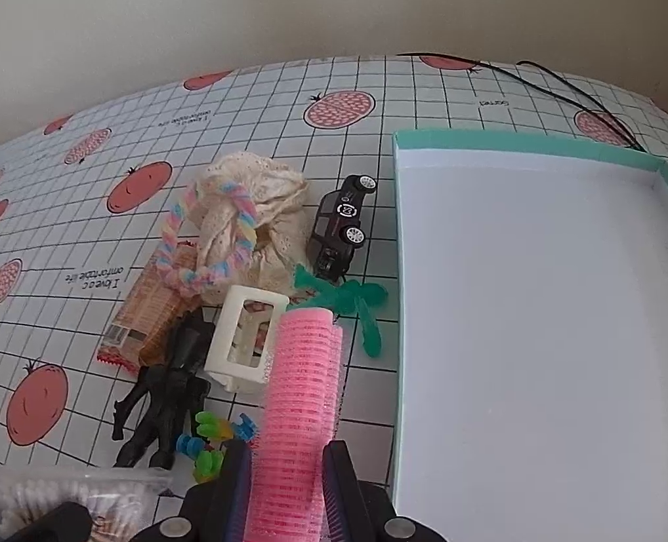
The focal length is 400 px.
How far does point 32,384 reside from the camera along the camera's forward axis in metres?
0.233

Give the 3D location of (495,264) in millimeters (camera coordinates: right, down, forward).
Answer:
(97, -7, 229)

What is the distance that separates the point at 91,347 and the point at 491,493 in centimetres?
26.5

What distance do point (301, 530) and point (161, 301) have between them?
167mm

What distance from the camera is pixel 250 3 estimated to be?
1.448 ft

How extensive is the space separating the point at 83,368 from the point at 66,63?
584mm

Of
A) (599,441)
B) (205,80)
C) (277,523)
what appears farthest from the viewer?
(205,80)

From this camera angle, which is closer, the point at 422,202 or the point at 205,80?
the point at 422,202

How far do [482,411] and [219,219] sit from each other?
0.178 meters

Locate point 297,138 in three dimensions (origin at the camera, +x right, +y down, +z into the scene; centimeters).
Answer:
(-2.9, -11.6, 33.9)

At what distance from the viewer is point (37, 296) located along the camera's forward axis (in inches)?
11.33

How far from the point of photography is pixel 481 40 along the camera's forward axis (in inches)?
16.86

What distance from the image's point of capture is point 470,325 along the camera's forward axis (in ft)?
0.685

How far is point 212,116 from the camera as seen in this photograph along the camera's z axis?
39.5 centimetres

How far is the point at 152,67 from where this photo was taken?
0.527 m

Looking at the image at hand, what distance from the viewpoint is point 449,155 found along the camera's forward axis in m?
0.277

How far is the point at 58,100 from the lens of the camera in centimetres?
57.3

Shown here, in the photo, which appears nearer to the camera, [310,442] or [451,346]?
[310,442]

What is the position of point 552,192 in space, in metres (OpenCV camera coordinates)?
(0.157, -0.062, 0.257)

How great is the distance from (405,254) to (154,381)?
0.160 meters

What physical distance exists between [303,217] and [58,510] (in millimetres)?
208

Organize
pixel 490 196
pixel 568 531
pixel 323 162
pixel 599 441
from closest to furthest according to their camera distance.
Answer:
pixel 568 531, pixel 599 441, pixel 490 196, pixel 323 162

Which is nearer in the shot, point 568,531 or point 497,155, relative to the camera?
point 568,531
